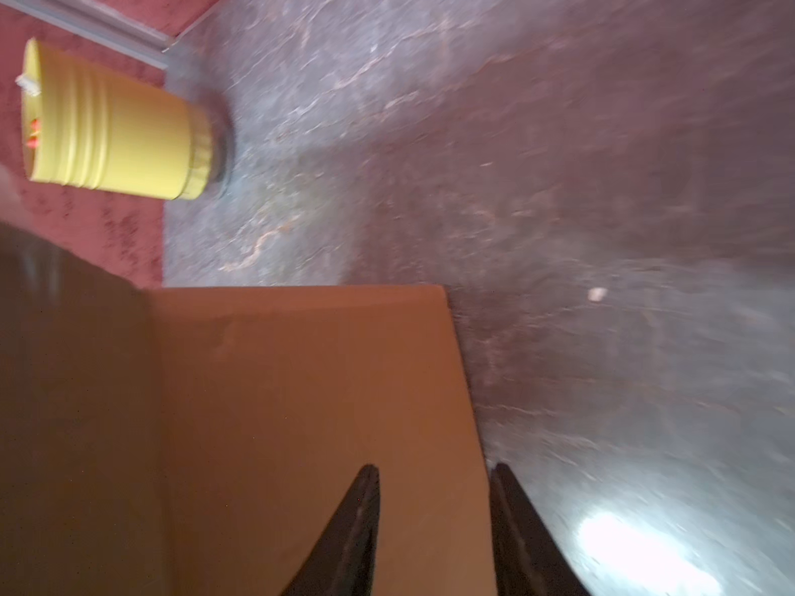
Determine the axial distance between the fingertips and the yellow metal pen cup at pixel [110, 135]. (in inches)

11.3 inches.

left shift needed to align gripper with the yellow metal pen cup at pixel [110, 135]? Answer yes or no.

Yes.

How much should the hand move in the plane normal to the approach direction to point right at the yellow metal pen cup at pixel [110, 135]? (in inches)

11.6 inches to the left, 2.7 inches up.

